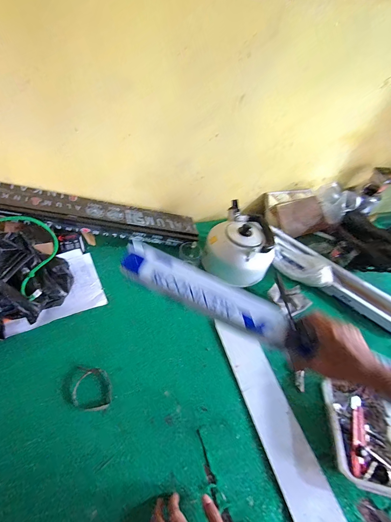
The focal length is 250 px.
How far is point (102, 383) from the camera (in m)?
0.609
